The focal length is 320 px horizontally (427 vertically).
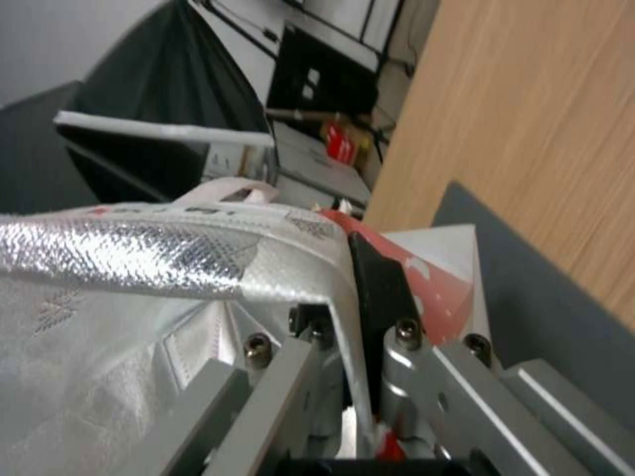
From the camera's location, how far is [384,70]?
8.791 feet

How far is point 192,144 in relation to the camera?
107.6 cm

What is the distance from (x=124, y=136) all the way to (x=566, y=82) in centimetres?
112.5

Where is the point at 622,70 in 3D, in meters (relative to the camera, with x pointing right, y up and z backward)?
(0.284, 0.119, -0.294)

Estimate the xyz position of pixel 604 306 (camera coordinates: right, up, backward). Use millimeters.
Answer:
(248, -43, -273)

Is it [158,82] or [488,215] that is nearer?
[488,215]

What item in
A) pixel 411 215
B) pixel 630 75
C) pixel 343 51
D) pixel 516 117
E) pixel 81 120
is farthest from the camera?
pixel 343 51

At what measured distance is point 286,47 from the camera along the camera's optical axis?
2383mm

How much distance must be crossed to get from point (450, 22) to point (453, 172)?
0.237 metres

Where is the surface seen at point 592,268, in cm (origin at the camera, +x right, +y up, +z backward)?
(25.0, -1.9, -28.7)

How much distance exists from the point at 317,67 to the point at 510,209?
2356mm

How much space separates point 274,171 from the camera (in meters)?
1.848

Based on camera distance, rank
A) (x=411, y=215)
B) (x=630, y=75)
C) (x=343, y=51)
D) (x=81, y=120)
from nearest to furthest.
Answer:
(x=630, y=75) < (x=411, y=215) < (x=81, y=120) < (x=343, y=51)

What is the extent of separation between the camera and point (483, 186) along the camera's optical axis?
428 millimetres

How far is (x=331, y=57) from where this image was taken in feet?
8.191

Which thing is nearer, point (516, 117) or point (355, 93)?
point (516, 117)

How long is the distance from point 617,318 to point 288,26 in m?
2.469

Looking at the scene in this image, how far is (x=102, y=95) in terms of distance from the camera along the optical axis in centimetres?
99.9

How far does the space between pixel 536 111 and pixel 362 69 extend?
239.9cm

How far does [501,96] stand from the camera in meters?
0.428

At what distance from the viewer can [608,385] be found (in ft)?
0.854

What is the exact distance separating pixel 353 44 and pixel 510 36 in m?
2.283

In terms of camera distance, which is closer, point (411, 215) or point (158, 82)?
point (411, 215)
